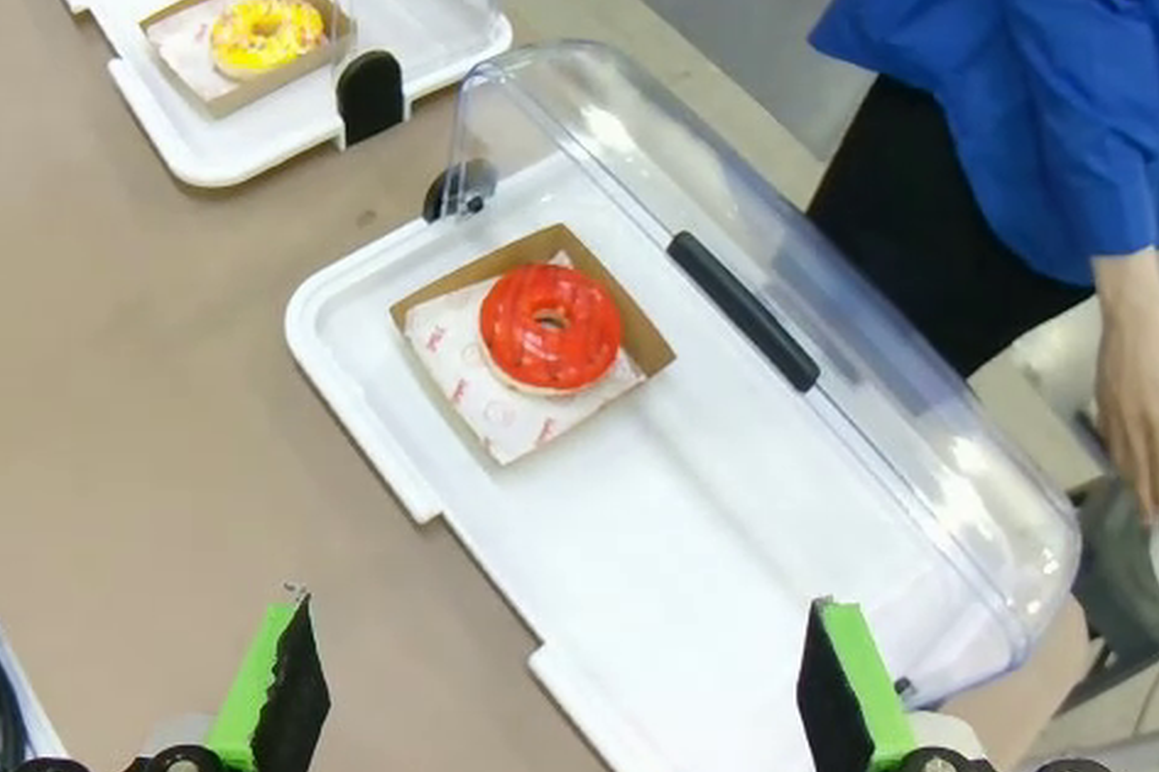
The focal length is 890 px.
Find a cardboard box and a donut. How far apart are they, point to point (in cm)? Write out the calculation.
Cardboard box: pixel (567, 412), depth ≈ 56.5 cm
Donut: pixel (550, 319), depth ≈ 57.0 cm
Offset in the image plane ≈ 6.1 cm
Depth offset = 57.0 - 56.5 = 0.5 cm
Distance = √(offset in the image plane² + depth offset²) = √(6.1² + 0.5²) = 6.1 cm
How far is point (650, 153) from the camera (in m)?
0.46
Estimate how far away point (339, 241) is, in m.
0.61
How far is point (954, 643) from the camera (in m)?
0.53
